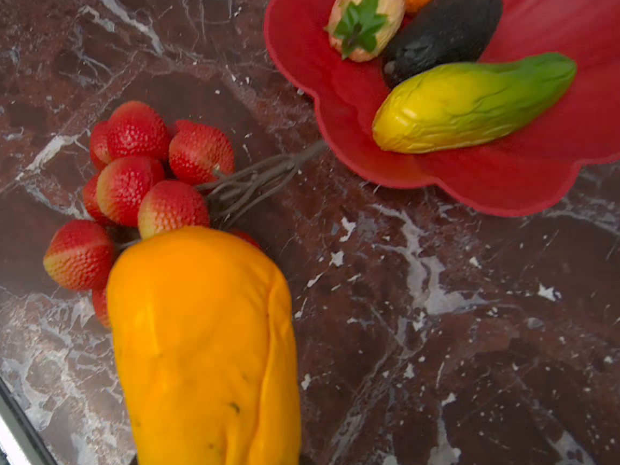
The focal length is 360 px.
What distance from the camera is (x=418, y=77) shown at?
0.897 feet

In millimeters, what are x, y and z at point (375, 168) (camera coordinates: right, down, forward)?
(36, -36, 244)

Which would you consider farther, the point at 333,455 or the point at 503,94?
the point at 503,94

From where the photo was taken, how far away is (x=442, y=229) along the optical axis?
0.961 ft

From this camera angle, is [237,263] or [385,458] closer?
[237,263]

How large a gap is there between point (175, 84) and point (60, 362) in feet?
0.694

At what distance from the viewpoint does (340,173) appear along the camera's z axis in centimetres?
28.8

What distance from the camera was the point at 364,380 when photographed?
248 mm

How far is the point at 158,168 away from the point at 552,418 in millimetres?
286

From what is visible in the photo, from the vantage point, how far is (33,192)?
22.8 cm

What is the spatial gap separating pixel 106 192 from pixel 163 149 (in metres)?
0.045

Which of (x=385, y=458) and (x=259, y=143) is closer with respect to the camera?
(x=385, y=458)

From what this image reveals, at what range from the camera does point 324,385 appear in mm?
240

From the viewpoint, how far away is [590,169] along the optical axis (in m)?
0.335

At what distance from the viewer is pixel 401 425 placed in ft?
0.805

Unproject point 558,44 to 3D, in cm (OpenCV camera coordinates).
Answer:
(17.3, -12.7, 33.3)

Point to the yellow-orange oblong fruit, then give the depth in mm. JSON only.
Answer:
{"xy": [201, 355], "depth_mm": 63}
